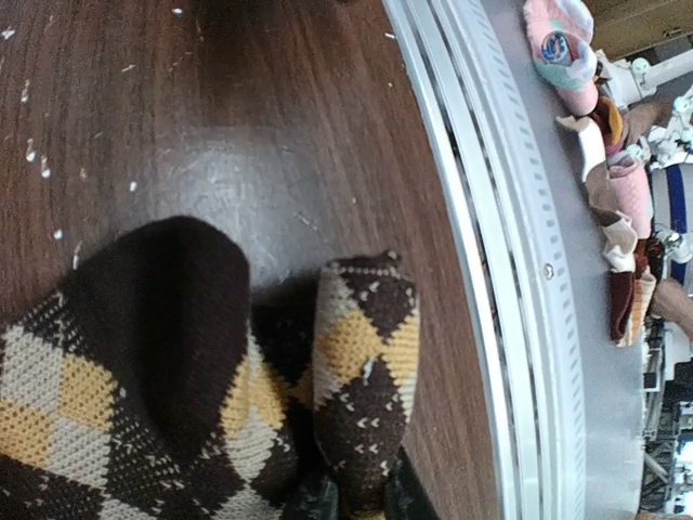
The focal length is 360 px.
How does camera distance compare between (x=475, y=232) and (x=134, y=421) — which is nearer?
(x=134, y=421)

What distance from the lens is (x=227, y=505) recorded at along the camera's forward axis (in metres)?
0.064

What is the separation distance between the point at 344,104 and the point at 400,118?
2.9cm

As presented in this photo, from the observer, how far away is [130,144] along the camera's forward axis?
7.4 cm

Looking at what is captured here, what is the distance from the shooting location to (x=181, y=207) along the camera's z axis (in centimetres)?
8.1

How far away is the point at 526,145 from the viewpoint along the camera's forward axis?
0.218m

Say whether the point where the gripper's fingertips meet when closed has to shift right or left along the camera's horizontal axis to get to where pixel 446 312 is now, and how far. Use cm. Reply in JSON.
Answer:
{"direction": "right", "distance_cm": 3.5}

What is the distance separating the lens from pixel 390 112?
137 mm

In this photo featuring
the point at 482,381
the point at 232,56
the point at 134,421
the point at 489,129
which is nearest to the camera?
the point at 134,421

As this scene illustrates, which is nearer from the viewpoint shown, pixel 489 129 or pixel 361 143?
pixel 361 143

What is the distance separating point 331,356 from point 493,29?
28.6 centimetres

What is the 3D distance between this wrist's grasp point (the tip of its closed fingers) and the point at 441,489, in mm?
57

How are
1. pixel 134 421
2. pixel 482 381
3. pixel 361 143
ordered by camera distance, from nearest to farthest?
pixel 134 421 → pixel 361 143 → pixel 482 381

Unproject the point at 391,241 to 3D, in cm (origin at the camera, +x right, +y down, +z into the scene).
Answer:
(1.2, -1.0, 12.6)

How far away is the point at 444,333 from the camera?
13.7cm

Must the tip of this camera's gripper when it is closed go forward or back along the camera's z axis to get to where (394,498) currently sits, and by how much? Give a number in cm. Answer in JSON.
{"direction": "back", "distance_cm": 2.7}

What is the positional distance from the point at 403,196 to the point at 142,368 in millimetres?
104

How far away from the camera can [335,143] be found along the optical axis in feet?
0.381

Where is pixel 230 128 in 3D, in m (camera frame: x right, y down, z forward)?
(-0.035, -0.040, 0.092)

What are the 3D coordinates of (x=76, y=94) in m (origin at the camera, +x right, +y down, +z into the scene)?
(-0.069, -0.044, 0.065)

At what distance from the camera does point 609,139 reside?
30.6 centimetres

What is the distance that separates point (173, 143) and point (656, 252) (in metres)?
0.534

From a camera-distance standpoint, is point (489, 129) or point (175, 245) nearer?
point (175, 245)

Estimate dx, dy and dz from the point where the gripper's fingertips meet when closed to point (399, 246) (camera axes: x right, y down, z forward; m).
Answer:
(0.014, -0.062, 0.034)

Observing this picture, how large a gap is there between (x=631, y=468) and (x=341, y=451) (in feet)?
2.061

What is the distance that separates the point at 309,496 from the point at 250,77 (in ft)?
0.373

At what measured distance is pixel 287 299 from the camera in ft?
0.319
